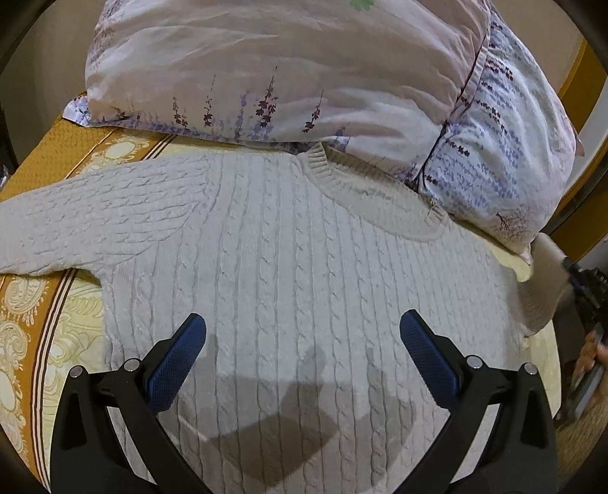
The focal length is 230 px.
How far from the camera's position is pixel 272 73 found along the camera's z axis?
0.581ft

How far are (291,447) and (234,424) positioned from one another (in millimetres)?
38

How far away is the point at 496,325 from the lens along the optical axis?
0.751 ft

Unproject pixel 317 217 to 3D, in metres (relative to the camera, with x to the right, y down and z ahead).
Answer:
(0.013, -0.028, 0.218)

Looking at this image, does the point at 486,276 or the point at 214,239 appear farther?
the point at 486,276

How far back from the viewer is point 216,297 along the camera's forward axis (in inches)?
5.74

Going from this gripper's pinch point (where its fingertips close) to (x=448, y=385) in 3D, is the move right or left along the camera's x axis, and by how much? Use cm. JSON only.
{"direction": "right", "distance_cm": 4.9}

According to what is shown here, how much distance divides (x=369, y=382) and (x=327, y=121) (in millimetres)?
249

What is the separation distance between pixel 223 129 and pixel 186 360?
23.8cm

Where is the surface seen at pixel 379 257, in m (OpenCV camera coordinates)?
(0.073, 0.010, 0.218)

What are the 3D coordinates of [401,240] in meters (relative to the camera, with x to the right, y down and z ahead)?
(0.109, -0.008, 0.244)

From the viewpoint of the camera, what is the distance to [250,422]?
10.8 cm

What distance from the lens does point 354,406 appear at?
0.434 ft

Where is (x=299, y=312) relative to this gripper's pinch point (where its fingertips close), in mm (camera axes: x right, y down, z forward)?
(-2, 11, 31)

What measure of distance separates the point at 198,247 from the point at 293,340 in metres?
0.09

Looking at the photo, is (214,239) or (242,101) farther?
(242,101)

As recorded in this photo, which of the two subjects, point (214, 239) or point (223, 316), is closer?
point (223, 316)

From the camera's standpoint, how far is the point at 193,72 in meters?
0.16

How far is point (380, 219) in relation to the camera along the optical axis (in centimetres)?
24.7

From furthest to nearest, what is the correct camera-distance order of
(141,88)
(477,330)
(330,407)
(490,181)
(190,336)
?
(490,181)
(477,330)
(141,88)
(330,407)
(190,336)

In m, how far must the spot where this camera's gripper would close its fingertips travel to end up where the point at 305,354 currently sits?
0.04

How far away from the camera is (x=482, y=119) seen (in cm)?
21.9

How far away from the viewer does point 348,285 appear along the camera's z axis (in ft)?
0.61

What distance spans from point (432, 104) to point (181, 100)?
0.969ft

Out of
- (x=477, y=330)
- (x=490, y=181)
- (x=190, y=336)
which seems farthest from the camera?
(x=490, y=181)

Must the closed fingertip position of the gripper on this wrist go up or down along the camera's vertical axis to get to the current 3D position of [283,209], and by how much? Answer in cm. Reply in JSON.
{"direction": "up", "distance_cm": 6.9}

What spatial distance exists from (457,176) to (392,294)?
205 mm
